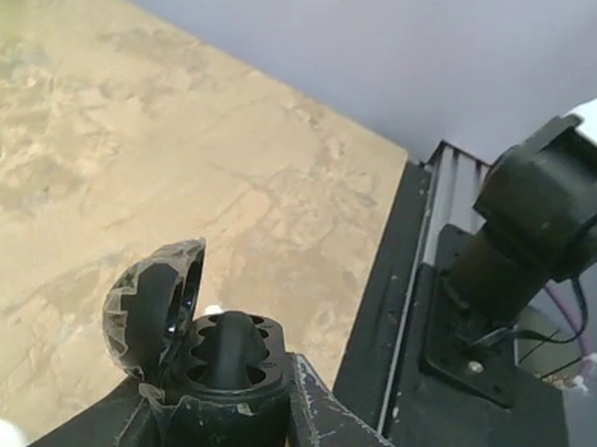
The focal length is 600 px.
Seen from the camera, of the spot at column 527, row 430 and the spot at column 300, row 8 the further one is the spot at column 300, row 8.
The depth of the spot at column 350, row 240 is 0.498 m.
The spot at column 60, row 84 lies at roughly 0.499 m from the camera.
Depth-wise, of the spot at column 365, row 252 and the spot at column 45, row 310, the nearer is the spot at column 45, row 310.
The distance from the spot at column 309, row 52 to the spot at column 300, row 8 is 0.049 m.
